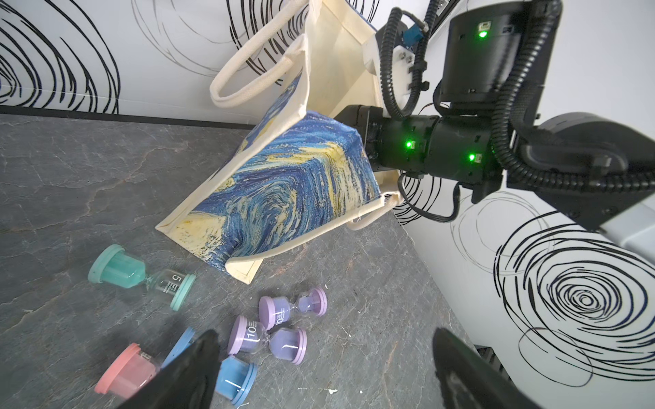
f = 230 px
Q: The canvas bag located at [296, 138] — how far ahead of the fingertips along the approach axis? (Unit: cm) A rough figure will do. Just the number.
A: 14
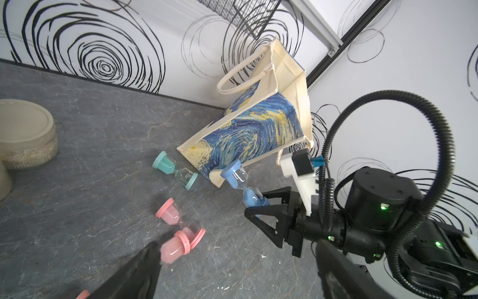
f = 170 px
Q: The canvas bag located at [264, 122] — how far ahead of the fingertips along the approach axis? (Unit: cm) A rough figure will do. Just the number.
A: 31
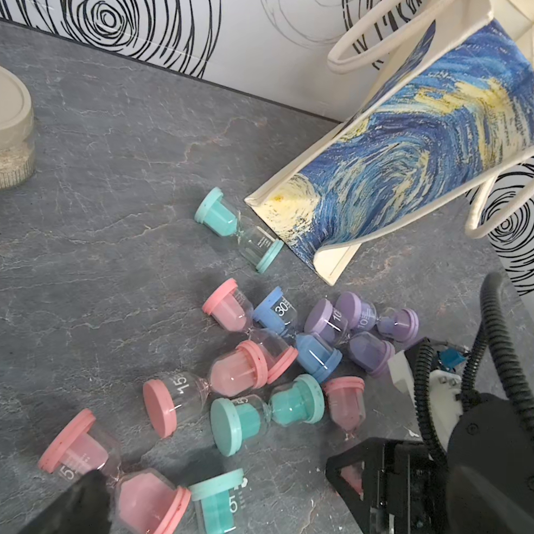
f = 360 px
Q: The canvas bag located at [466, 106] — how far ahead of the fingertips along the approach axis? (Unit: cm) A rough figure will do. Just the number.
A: 31
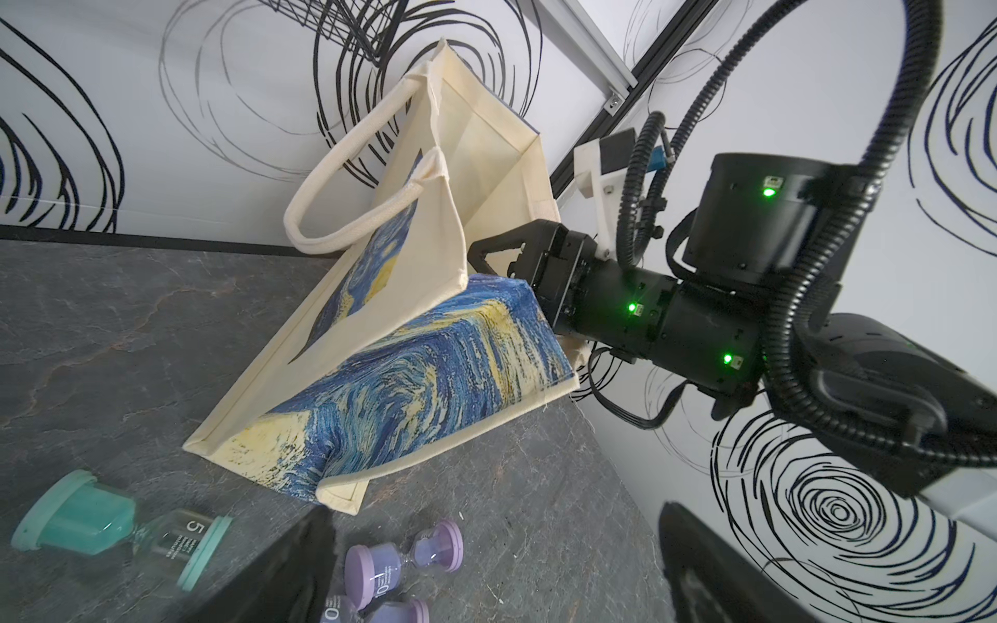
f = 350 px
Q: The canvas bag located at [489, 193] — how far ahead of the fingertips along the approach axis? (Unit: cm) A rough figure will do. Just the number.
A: 42
